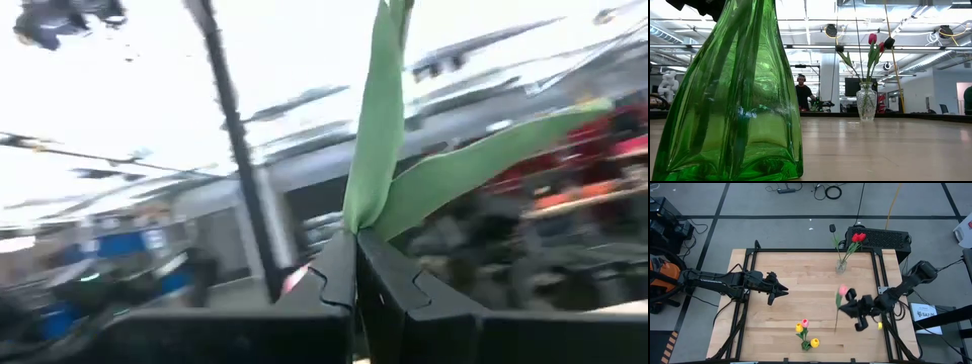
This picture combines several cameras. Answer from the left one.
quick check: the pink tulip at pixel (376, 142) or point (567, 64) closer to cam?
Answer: Looks like the pink tulip at pixel (376, 142).
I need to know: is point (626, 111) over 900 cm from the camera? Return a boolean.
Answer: false
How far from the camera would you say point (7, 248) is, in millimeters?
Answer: 3108 mm.
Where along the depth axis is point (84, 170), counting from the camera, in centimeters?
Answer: Close to 362.1 cm.
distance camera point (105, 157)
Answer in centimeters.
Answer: I'd say 363.5 cm.
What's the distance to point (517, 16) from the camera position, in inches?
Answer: 153.3 in.
